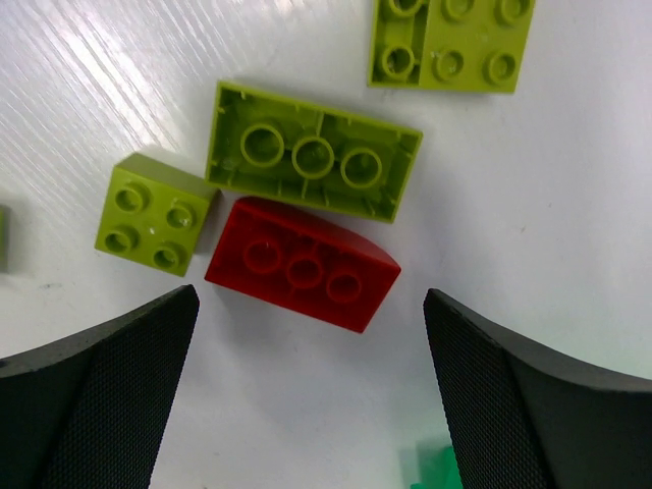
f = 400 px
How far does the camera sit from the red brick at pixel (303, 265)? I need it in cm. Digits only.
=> 14.1
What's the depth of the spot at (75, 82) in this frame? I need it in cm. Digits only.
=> 12.8
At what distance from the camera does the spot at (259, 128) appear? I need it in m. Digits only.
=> 0.125
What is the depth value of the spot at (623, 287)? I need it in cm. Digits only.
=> 18.0
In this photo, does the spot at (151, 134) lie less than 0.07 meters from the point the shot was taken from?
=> no
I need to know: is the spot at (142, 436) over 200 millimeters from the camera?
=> no
